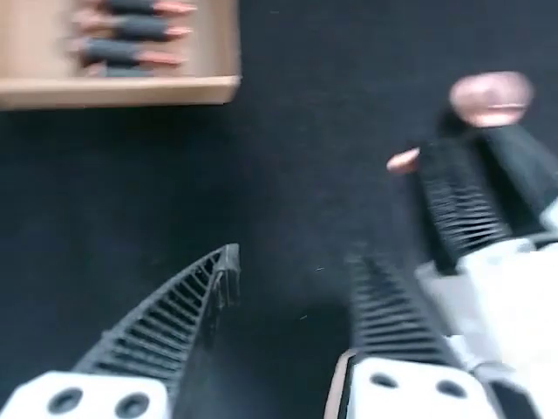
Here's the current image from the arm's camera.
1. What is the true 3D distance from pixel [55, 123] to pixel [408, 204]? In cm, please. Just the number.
27.3
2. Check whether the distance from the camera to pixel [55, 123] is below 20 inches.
yes
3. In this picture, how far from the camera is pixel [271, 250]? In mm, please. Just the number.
297
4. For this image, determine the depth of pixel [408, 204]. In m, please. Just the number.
0.324
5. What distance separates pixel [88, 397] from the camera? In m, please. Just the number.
0.068
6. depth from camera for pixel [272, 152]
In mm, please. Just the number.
307
